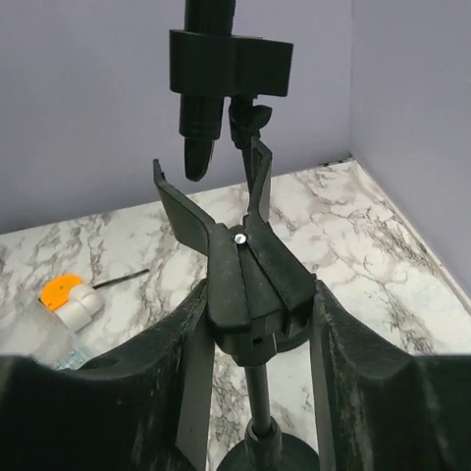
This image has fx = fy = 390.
Prompt: Check whether the end effector's approach axis comes within 3cm of the microphone at (207,17).
Response: nope

Prompt: Robot self-check: advance 10cm in gripper direction; still short of the microphone at (207,17)?
Response: yep

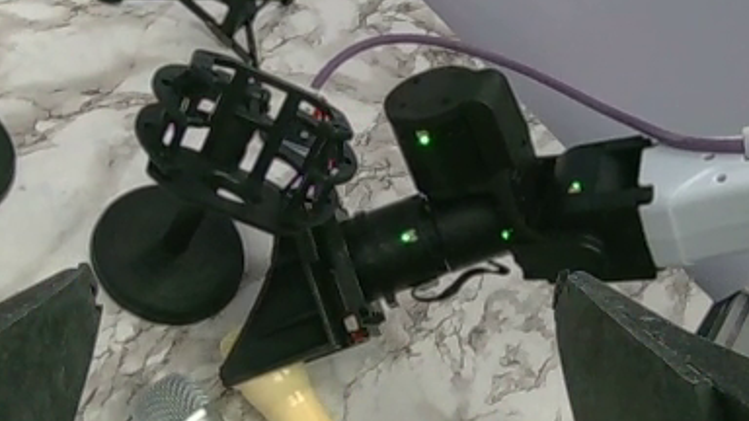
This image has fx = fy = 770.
Prompt: Robot self-check: advance 20cm in gripper direction; still short of the cream microphone at (283,394)?
Response: nope

